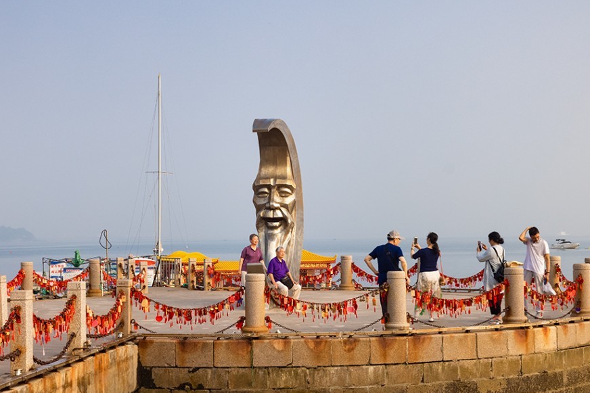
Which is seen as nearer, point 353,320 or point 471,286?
point 353,320

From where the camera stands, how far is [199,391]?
1244 cm

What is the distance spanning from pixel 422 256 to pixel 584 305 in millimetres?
3376

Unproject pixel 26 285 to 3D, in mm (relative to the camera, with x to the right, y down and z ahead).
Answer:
(-6671, 2214, 19568)

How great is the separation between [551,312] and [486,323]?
10.7ft

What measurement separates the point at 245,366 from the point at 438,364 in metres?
3.12

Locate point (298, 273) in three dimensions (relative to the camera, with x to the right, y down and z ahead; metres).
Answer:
(0.08, 1.94, 19.72)

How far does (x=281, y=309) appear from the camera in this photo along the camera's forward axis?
1649cm

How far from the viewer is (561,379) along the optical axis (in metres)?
13.9

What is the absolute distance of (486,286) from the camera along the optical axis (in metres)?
17.0

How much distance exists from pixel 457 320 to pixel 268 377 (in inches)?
178

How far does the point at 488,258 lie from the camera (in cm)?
1628

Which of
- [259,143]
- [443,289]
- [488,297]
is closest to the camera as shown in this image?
[488,297]

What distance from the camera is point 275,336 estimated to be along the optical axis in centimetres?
1252

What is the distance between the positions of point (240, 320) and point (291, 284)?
146 inches

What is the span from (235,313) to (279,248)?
1678mm

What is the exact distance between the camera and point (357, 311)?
17.4m

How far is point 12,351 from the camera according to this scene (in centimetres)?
1011

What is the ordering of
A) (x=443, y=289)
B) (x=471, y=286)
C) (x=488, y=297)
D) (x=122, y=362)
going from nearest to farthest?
(x=122, y=362)
(x=488, y=297)
(x=443, y=289)
(x=471, y=286)

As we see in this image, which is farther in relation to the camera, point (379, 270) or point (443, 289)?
point (443, 289)

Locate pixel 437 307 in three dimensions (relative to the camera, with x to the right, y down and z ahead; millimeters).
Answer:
(2653, 2074, 14656)

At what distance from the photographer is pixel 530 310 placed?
55.5 feet

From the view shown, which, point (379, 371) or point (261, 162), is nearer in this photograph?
point (379, 371)
